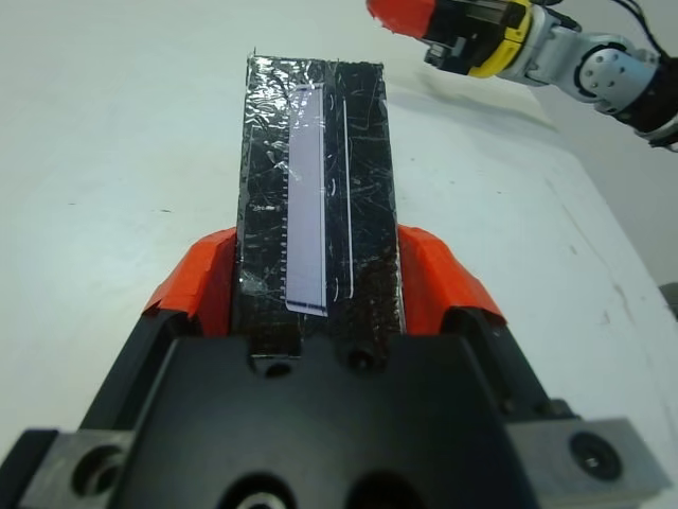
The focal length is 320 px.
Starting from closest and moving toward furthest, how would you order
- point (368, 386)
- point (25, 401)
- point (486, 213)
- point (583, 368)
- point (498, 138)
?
1. point (368, 386)
2. point (25, 401)
3. point (583, 368)
4. point (486, 213)
5. point (498, 138)

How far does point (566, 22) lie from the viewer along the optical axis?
0.836 ft

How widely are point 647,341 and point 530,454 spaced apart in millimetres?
204

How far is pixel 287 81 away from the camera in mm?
136

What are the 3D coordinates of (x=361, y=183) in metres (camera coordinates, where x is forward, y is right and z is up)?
(0.122, 0.016, 0.032)

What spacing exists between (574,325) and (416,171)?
131 mm

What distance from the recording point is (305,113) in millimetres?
131

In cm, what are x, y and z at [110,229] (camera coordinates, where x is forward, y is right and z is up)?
(13.3, -8.8, 1.6)

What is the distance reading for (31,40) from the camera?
0.20 m

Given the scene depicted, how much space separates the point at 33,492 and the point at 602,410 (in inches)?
7.76

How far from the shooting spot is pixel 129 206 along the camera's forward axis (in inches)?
5.64

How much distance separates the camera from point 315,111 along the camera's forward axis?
13.2cm

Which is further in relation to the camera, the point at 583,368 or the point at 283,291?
the point at 583,368

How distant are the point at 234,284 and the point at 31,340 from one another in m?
0.07

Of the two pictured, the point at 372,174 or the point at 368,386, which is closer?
the point at 368,386

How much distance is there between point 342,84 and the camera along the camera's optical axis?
13.7cm

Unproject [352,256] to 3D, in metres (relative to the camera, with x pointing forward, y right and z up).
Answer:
(0.112, 0.011, 0.004)

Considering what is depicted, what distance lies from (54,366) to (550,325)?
0.698 feet

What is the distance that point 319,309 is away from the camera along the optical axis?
0.345 feet

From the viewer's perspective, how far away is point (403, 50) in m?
0.38

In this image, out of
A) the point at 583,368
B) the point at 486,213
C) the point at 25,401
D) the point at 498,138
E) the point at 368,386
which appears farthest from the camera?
the point at 498,138

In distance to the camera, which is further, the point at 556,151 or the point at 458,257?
the point at 556,151

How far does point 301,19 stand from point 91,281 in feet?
1.24
